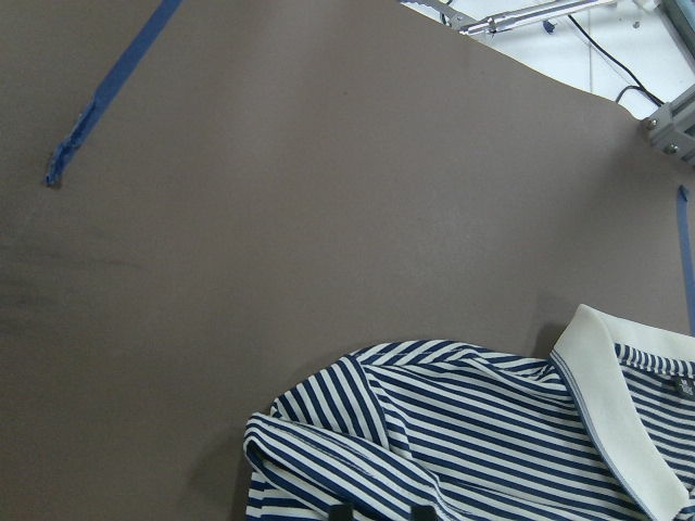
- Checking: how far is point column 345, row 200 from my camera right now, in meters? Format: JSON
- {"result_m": 0.29}
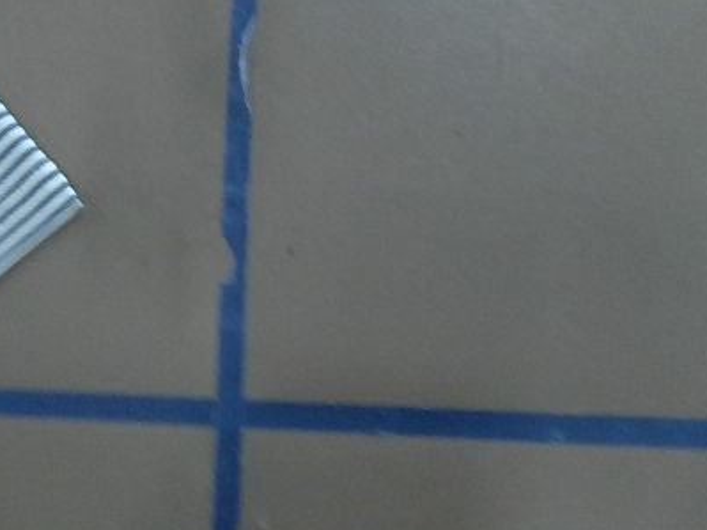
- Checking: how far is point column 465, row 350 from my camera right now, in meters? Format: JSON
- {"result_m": 0.29}
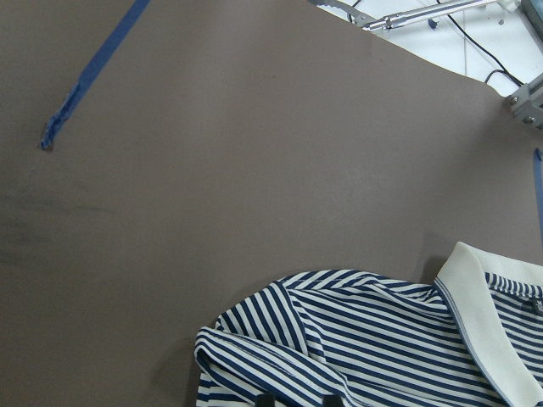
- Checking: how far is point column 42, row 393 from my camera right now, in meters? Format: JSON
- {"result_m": 0.19}
